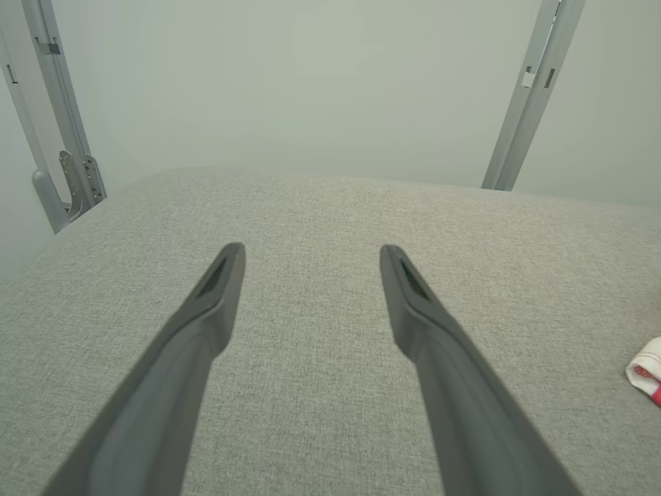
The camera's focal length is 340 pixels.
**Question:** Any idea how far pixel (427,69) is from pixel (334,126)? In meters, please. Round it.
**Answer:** 0.21

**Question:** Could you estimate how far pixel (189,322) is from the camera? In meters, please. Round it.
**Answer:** 0.07

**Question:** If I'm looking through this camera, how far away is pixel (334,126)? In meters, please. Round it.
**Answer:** 0.73

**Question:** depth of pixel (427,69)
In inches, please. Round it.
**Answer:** 26

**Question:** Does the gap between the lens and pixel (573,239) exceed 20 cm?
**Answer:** Yes.

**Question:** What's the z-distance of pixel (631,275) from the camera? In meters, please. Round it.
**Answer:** 0.32

